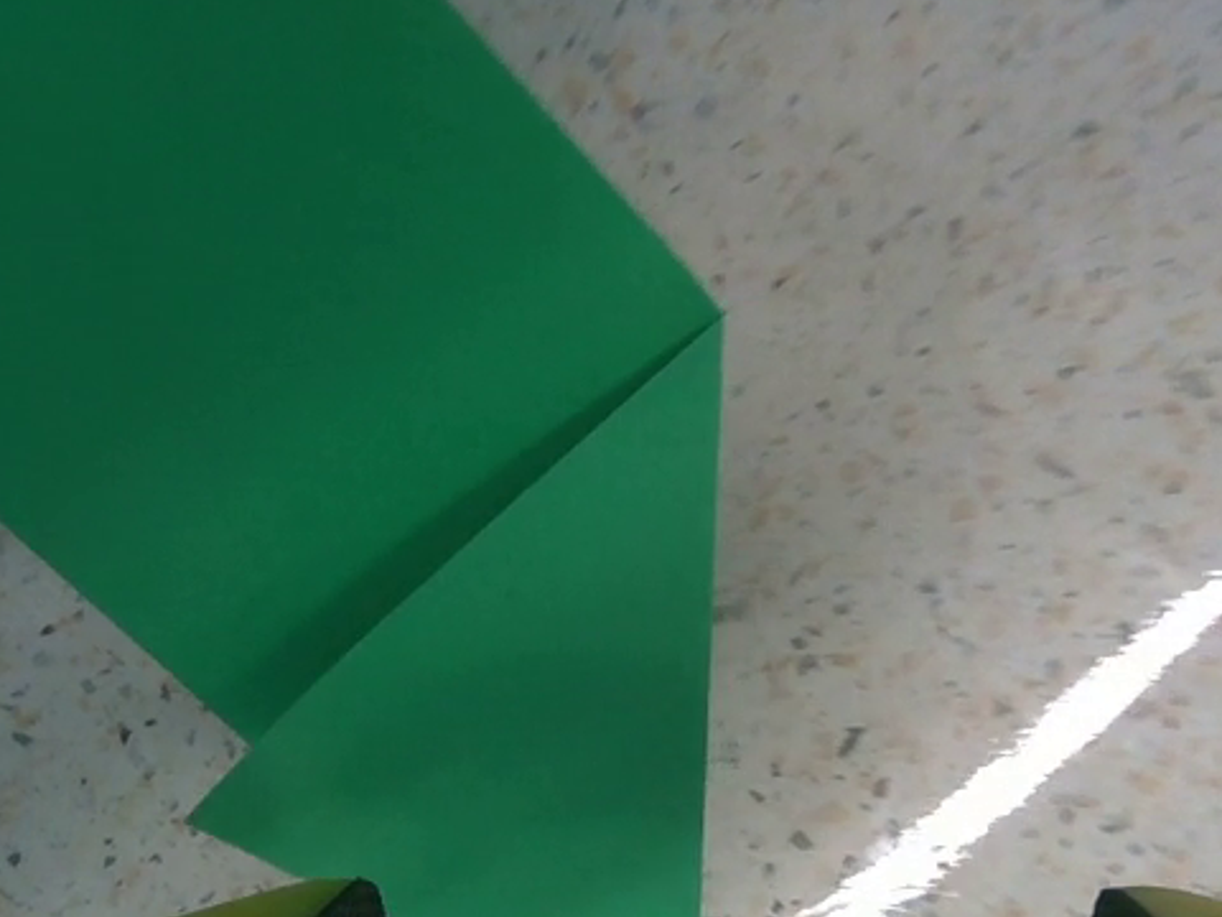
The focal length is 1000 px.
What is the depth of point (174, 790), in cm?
15.4
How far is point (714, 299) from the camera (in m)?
0.153
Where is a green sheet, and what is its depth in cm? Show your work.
Pixel: (296, 340)
Edges: (26, 540), (709, 540)
Size in the image = 709 - 26 = 683 px
True size ≈ 10.0 cm
Depth = focal length × true size / size in the image = 1000 × 10.0 / 683 = 14.6 cm
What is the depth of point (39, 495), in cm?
14.2
